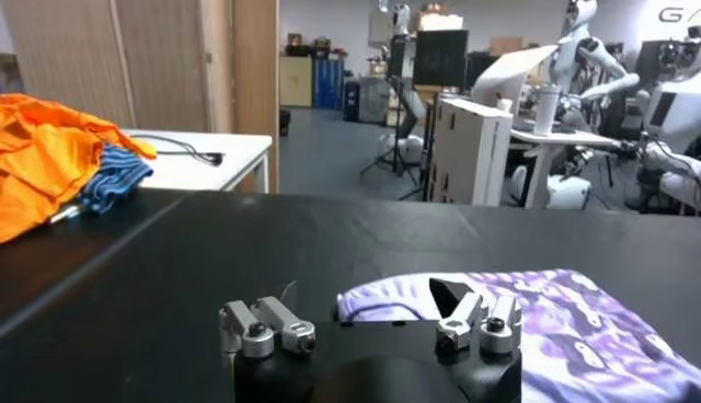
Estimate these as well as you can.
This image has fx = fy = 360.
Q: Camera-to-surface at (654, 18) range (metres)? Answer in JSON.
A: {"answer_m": 6.01}
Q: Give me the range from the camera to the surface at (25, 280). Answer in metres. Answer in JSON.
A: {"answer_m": 0.42}
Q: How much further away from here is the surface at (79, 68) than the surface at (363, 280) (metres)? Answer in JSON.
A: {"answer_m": 1.40}
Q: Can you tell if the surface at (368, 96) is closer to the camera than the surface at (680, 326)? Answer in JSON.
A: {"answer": false}
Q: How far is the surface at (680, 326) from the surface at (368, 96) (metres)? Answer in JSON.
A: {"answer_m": 6.18}
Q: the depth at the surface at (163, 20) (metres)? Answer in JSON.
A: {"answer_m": 1.75}
